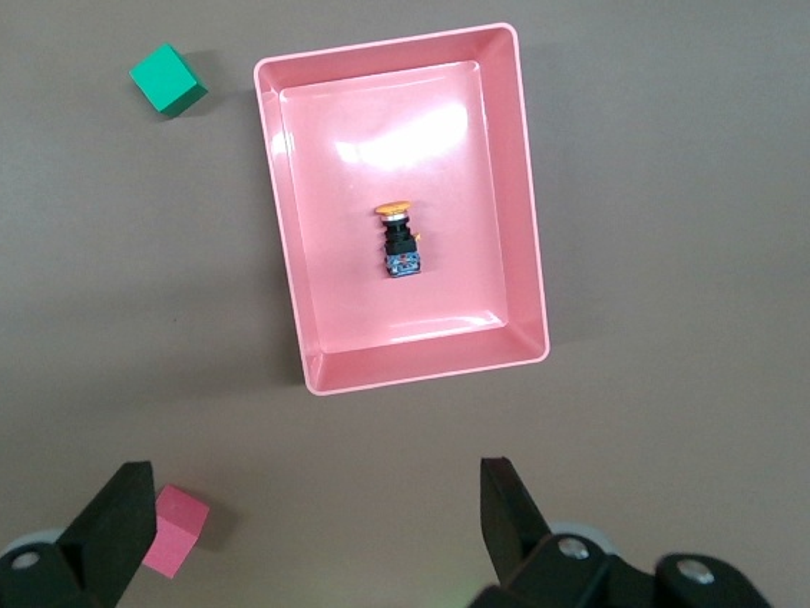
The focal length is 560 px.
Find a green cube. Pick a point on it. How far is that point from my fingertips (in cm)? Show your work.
Where the fingertips would meet: pixel (318, 468), depth ≈ 16.4 cm
Green cube: pixel (165, 76), depth ≈ 54.6 cm
Ahead = object depth − fingertip depth = 54.6 − 16.4 = 38.2 cm
Right of the fingertips ≈ -17.6 cm
Down from the fingertips ≈ -24.7 cm
Distance = √(ahead² + right² + down²) = √(38.2² + (-17.6)² + (-24.7)²) = 48.8 cm
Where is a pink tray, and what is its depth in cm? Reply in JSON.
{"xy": [416, 119], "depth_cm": 60.0}
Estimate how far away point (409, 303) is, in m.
0.633
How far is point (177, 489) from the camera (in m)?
0.654
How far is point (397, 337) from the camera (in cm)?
63.9
